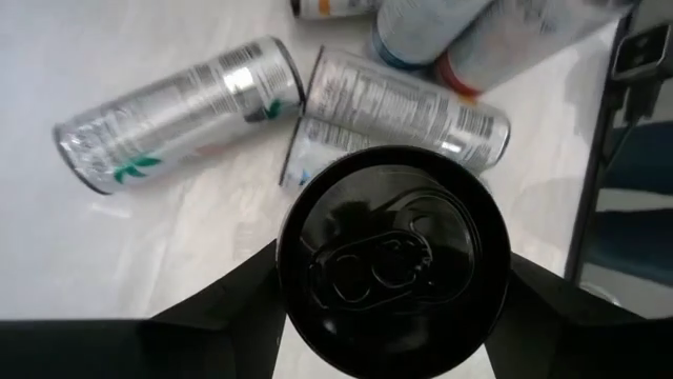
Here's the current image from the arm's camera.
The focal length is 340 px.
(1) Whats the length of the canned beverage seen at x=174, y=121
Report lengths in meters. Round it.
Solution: Approx. 0.15 m.
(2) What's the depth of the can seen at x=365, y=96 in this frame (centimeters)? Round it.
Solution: Approx. 24 cm.
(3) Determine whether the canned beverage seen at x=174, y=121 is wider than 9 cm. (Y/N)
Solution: N.
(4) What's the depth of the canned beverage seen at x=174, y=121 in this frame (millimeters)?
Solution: Approx. 215 mm.
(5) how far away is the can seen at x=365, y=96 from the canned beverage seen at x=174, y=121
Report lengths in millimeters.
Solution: Approx. 127 mm.
